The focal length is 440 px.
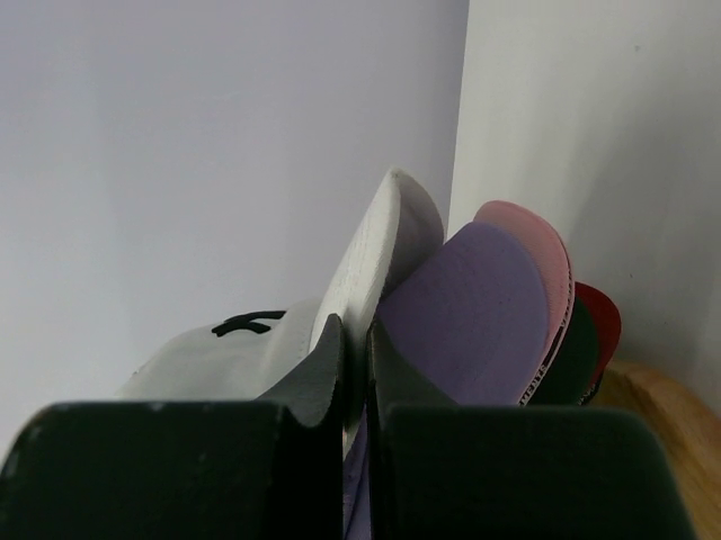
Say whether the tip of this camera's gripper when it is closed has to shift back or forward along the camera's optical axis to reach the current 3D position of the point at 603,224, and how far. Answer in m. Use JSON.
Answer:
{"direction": "forward", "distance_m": 0.128}

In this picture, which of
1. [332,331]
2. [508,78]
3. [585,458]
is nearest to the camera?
[585,458]

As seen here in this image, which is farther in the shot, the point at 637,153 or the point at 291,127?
the point at 291,127

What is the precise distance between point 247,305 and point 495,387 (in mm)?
538

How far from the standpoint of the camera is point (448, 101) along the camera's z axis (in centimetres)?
58.3

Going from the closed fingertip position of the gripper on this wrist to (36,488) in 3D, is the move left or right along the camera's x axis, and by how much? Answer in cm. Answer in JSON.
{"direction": "left", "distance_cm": 2.2}

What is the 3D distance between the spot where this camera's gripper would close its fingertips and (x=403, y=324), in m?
0.019

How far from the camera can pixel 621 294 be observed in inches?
10.24

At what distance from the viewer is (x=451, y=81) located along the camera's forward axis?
57.7 centimetres

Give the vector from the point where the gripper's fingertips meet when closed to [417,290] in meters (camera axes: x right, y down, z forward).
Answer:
(0.021, -0.009, 0.018)

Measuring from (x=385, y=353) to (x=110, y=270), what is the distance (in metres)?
0.609

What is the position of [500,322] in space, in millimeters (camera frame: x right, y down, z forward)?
(47, 18, 152)

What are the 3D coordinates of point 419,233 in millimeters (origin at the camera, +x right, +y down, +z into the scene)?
(24, -15, 188)

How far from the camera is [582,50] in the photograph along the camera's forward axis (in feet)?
0.988

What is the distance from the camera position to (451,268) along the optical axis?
170 millimetres

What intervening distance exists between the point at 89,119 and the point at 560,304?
0.605 metres

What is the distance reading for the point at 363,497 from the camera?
10.7 cm

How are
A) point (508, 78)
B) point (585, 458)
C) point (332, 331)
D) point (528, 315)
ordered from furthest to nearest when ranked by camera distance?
point (508, 78), point (528, 315), point (332, 331), point (585, 458)

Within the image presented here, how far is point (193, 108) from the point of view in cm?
55.7

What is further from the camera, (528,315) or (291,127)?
(291,127)

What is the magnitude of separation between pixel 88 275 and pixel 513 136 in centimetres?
56.8

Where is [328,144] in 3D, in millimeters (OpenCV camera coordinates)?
(-47, -166, 586)

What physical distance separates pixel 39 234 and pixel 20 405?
27.0cm

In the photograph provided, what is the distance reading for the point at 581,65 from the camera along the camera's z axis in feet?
0.992

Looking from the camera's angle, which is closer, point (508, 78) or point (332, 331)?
point (332, 331)

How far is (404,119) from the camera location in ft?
1.921

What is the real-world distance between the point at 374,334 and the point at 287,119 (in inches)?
19.97
